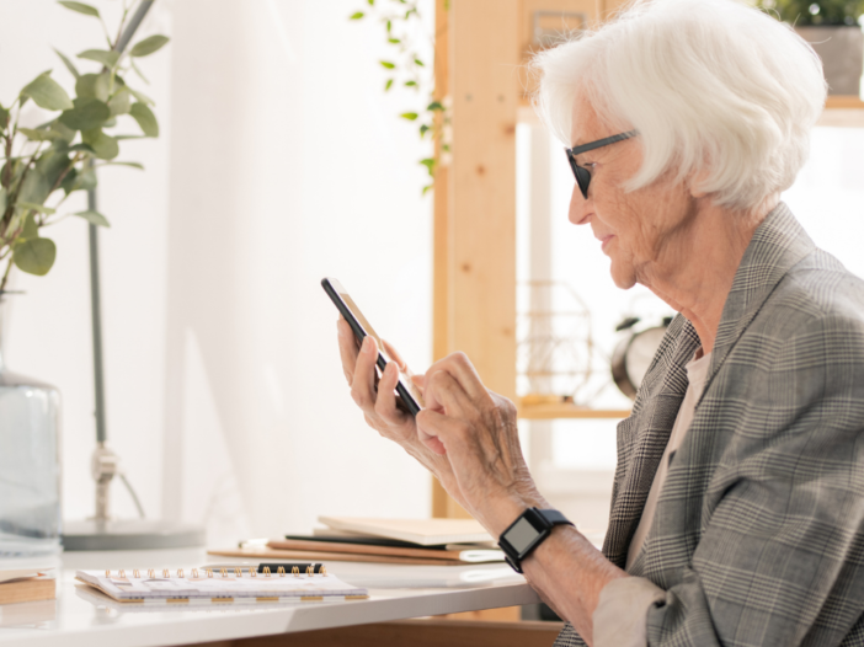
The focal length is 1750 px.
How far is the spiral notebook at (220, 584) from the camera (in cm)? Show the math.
Edge pixels: (93, 587), (348, 584)
Physical span ~ 20.6 cm
Apparent span = sqrt((348 - 93)**2 + (587 - 584)**2) = 255 px
Depth = focal length * physical span / apparent span = 1750 * 20.6 / 255 = 141.4 cm
